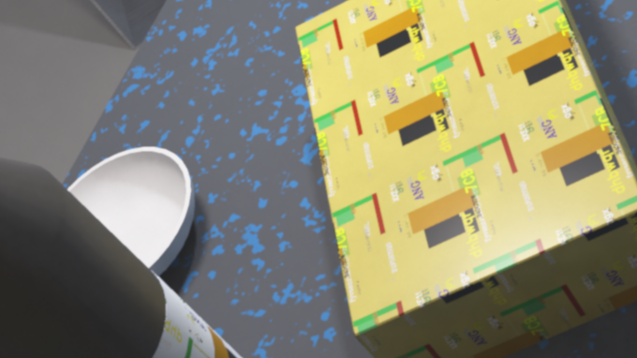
Quick one: the box at (473,167) nearer the lens than the surface at (98,51)?
yes
Quick one: the surface at (611,210) nearer the lens than the surface at (19,290)?
no
Quick one: the surface at (496,156) nearer the lens than the surface at (174,261)?
yes
Quick one: the surface at (489,64) nearer the lens than the surface at (48,329)?
no
how far the box at (473,167) from the surface at (489,64)
Roughly is fine. Say it as you would aloud.
seventy millimetres
Tell me how far it is between the surface at (174,261) and the surface at (611,210). Roughly is fine. Say it as you would aloud.
three hundred twenty-three millimetres
